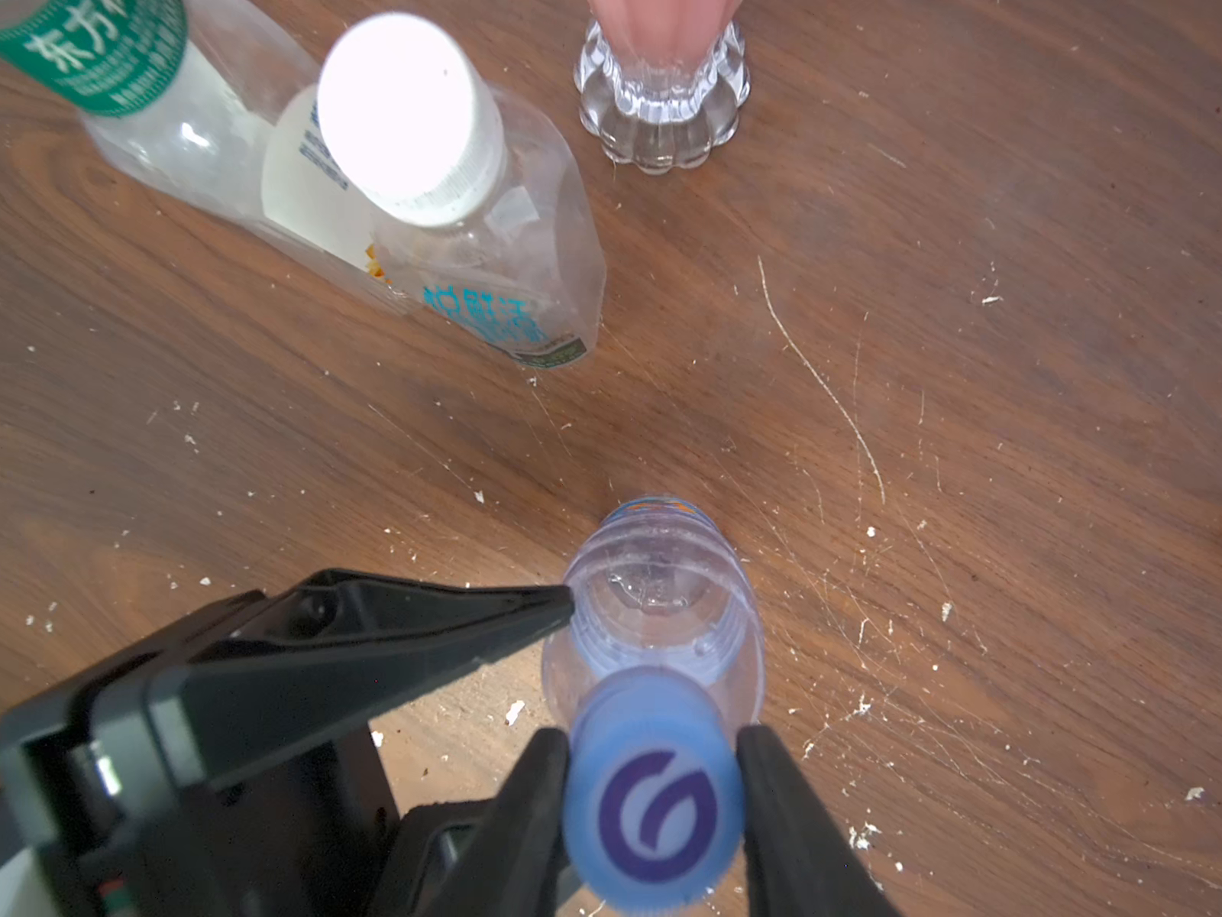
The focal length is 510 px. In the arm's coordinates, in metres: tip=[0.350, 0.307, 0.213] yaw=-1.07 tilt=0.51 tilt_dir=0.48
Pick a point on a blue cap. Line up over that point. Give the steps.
Blue cap: pixel (654, 785)
Where the gripper would land: (634, 755)
Gap right in the image ≈ 0.002 m
Gap up in the image ≈ 0.002 m
Image right, in the arm's axes = (cos(yaw), sin(yaw)) = (cos(-1.07), sin(-1.07)) = (0.480, -0.877)
Image up, in the arm's axes = (-sin(yaw), cos(yaw)) = (0.877, 0.480)
Move = gap right × image right + gap up × image up = 0.002 × (0.480, -0.877) + 0.002 × (0.877, 0.480) = (0.003, -0.001) m
Target = tip + move = (0.350, 0.307) + (0.003, -0.001) = (0.353, 0.306) m
Distance to move = √(0.003² + (-0.001)²) = 0.003 m
Lined up already (within 0.02 m)? 0.003 < 0.02, so yes
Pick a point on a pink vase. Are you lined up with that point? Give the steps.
Pink vase: pixel (659, 71)
Where the gripper would land: (634, 755)
Gap right in the image ≈ 0.011 m
Gap up in the image ≈ 0.222 m
Image right, in the arm's axes = (cos(yaw), sin(yaw)) = (cos(-1.07), sin(-1.07)) = (0.480, -0.877)
Image up, in the arm's axes = (-sin(yaw), cos(yaw)) = (0.877, 0.480)
Move = gap right × image right + gap up × image up = 0.011 × (0.480, -0.877) + 0.222 × (0.877, 0.480) = (0.200, 0.097) m
Target = tip + move = (0.350, 0.307) + (0.200, 0.097) = (0.550, 0.404) m
Distance to move = √(0.200² + 0.097²) = 0.222 m
Lined up (within 0.02 m)? 0.222 ≥ 0.02, so no
